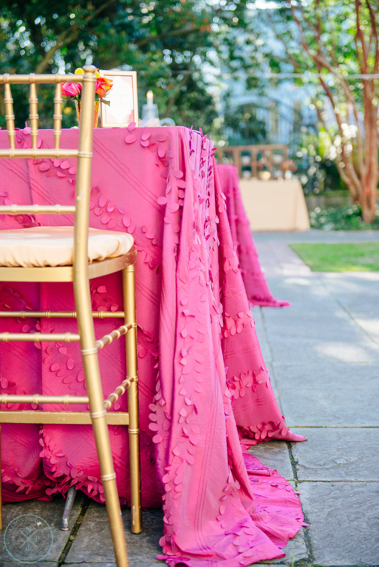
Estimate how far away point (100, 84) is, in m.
1.48
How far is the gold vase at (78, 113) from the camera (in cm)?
148.6
